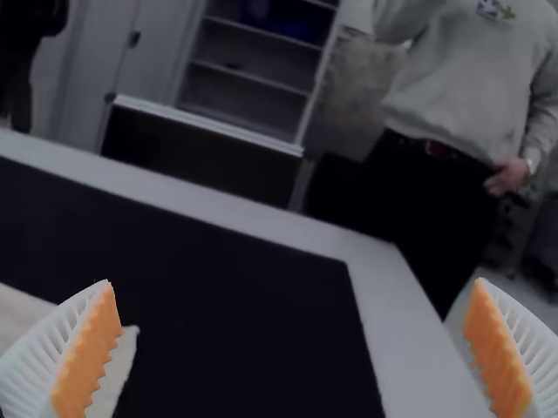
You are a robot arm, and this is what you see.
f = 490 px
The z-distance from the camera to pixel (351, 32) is 3.711 metres.
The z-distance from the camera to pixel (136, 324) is 0.519 metres.
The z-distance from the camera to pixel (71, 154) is 1.058 metres.
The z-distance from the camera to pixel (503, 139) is 1.054 metres.
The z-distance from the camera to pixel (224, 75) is 3.714 metres.
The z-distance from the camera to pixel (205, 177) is 1.683 metres.
